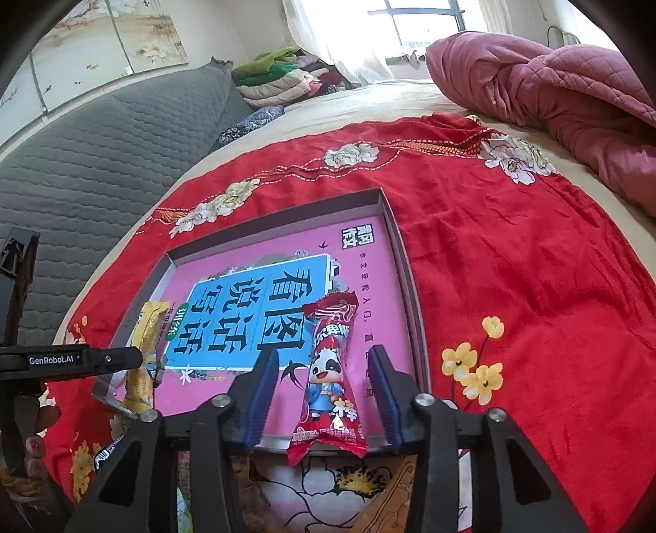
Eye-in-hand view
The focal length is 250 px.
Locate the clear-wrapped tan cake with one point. No clear-wrapped tan cake in view
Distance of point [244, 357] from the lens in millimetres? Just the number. 180
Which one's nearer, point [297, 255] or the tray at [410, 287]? tray at [410, 287]
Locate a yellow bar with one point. [142, 372]
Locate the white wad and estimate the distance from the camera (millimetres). Not in this picture
